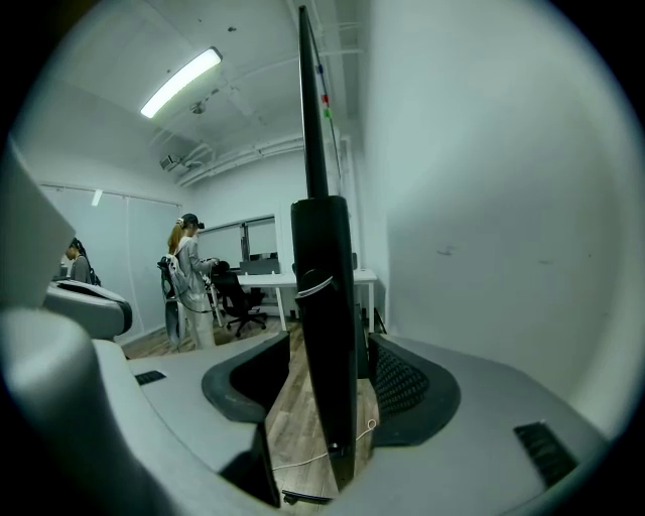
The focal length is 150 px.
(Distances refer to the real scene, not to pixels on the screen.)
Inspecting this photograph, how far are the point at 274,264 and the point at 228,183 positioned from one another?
1.986 m

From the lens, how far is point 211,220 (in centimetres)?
277.1

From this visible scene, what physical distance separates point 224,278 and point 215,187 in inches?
88.80

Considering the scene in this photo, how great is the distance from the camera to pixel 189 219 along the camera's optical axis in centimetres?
135.1

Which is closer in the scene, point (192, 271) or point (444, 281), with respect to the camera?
point (444, 281)

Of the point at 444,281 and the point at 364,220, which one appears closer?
the point at 444,281

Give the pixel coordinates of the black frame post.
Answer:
[325, 302]

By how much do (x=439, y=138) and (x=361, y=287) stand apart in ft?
6.708

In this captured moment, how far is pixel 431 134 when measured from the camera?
46.6cm

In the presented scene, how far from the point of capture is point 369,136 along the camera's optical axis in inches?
62.78

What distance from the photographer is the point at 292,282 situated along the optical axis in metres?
1.864

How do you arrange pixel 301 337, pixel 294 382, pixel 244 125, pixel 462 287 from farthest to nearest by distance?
pixel 244 125 > pixel 301 337 > pixel 294 382 > pixel 462 287

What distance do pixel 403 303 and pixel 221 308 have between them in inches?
119.13

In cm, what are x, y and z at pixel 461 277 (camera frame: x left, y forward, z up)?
(-50.9, 44.9, -7.9)

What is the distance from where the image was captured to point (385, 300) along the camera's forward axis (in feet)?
5.512

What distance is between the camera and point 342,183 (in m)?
2.355

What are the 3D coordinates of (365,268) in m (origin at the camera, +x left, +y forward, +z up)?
(-0.643, 2.301, -0.190)

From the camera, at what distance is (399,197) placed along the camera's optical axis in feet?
3.350
